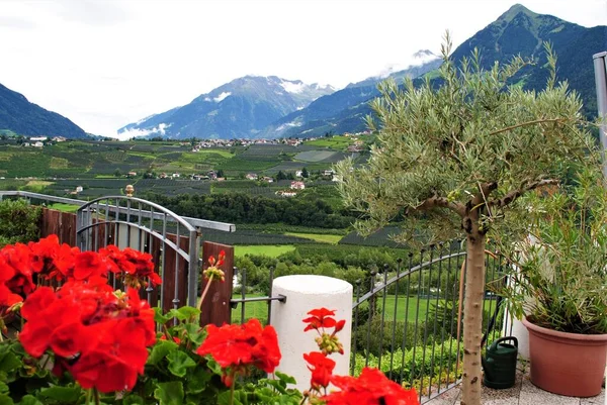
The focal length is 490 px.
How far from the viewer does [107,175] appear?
157 ft

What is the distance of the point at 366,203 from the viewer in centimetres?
310

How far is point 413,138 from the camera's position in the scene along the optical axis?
260 cm

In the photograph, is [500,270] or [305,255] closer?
[500,270]

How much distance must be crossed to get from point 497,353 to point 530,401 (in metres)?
0.39

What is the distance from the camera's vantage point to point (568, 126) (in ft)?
8.45

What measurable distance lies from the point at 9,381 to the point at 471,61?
2653mm

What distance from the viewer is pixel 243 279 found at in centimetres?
246

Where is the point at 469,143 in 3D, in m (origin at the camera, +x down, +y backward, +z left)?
(-0.31, -2.56, -0.87)

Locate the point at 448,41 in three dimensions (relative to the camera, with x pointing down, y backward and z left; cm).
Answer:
(-92, -281, -83)

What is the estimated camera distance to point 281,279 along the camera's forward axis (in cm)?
262

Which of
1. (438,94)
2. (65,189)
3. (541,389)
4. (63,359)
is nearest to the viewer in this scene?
(63,359)

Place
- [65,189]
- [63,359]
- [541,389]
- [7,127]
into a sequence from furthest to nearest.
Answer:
1. [7,127]
2. [65,189]
3. [541,389]
4. [63,359]

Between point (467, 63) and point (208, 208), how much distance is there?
33.4 metres

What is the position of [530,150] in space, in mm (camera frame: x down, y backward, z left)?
(-273, -2600, -1200)

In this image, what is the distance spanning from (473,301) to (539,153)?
3.05 feet

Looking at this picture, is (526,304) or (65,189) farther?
(65,189)

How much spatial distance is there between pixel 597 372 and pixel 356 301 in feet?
6.85

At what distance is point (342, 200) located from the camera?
3051mm

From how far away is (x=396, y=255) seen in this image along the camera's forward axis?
3697 centimetres

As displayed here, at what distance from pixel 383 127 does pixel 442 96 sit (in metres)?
0.36

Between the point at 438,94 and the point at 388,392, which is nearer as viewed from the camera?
the point at 388,392

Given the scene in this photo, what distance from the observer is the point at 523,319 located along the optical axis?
4031 mm
